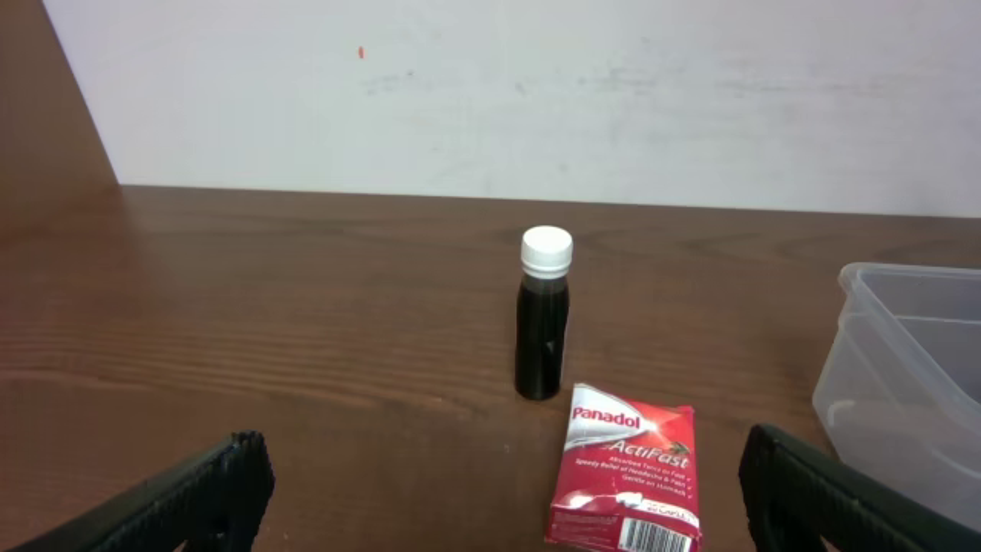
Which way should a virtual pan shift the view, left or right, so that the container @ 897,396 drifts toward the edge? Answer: left
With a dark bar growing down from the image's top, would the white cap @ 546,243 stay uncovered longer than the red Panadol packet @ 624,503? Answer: no
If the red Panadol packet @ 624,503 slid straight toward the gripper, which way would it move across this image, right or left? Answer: left
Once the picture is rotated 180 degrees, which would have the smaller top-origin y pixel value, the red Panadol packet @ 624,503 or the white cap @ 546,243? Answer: the red Panadol packet
